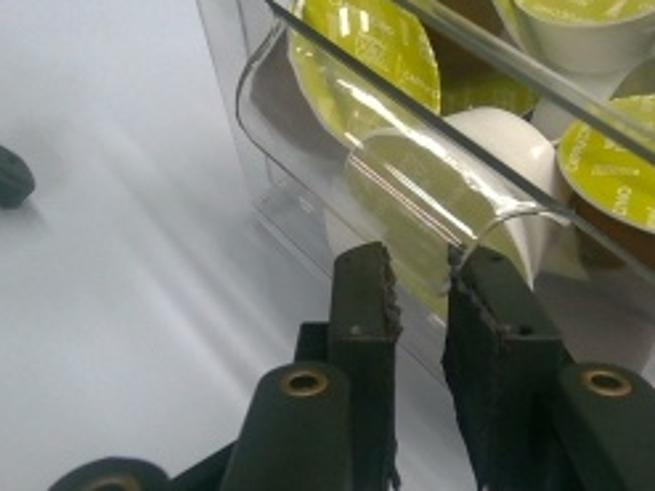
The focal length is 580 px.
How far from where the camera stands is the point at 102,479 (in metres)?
0.058

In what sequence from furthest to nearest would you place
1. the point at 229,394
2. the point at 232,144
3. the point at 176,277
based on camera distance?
1. the point at 232,144
2. the point at 176,277
3. the point at 229,394

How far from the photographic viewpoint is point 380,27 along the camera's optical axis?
0.152m

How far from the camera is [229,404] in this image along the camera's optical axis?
18.0 cm

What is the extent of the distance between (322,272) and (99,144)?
113mm

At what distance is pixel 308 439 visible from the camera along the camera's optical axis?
0.060 metres

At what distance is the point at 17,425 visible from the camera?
18.0 centimetres

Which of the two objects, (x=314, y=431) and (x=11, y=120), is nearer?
(x=314, y=431)

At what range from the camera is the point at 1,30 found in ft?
0.962

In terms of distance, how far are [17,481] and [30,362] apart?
3.8 centimetres

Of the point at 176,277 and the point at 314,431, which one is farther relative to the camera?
the point at 176,277

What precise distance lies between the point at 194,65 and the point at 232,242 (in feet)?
0.348

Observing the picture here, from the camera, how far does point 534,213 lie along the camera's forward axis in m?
0.091

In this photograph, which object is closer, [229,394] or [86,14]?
[229,394]

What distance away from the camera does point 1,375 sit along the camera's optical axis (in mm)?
189

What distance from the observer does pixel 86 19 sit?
29.7cm

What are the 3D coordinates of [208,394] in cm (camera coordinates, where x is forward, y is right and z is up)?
(18.3, -3.7, -4.7)

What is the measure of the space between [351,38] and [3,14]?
237 mm

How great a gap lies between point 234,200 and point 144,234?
36 millimetres

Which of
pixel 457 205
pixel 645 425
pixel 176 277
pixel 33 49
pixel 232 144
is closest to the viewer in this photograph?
pixel 645 425

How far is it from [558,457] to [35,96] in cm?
26.8

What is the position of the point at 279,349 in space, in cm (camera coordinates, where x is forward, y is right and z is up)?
(19.0, -1.5, -3.4)

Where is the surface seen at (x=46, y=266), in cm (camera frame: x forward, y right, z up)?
(21.3, -10.0, -0.8)
